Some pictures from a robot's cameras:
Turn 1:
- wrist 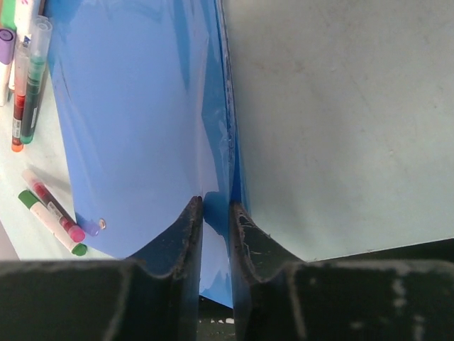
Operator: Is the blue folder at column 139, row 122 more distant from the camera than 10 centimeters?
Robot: yes
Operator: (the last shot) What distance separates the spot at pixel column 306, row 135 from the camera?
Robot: 12.2 centimeters
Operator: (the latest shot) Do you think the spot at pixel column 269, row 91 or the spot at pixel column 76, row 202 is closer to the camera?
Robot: the spot at pixel column 269, row 91
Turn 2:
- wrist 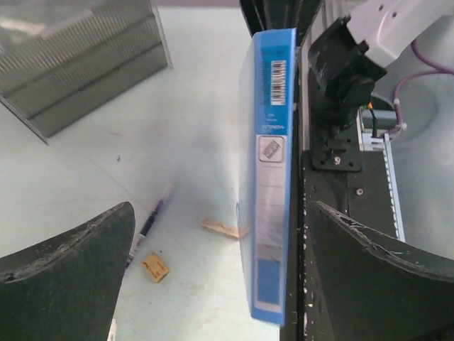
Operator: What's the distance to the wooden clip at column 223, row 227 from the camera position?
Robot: 39.6 centimeters
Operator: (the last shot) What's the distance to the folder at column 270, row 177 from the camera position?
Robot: 16.2 centimeters
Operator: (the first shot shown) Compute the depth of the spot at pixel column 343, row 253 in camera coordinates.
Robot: 12.8 centimeters
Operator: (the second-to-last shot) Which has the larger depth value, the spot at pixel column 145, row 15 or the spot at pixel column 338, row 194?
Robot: the spot at pixel column 145, row 15
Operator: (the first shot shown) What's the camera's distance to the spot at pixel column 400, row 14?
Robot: 9.2 centimeters
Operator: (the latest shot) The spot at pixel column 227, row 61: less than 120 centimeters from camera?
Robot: yes
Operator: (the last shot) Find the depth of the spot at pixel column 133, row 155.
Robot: 47.2 centimeters
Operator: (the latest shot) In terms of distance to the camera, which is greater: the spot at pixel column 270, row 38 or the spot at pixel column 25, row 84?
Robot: the spot at pixel column 25, row 84
